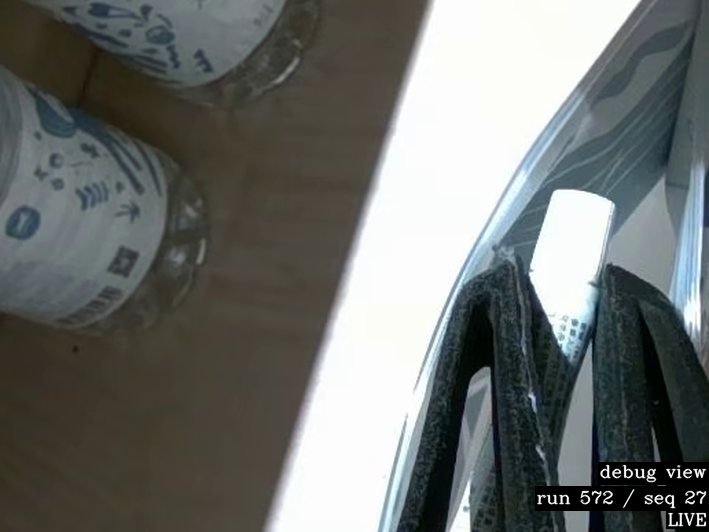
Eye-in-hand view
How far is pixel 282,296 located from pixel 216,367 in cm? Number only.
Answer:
3.3
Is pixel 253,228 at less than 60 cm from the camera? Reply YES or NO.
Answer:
YES
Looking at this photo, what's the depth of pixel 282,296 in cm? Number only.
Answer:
30.0
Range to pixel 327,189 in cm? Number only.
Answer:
30.3
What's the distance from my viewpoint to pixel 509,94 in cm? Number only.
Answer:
27.6
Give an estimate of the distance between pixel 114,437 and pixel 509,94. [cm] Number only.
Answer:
17.8
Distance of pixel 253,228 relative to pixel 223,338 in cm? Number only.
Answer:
3.9
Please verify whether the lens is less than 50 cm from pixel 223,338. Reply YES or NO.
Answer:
YES
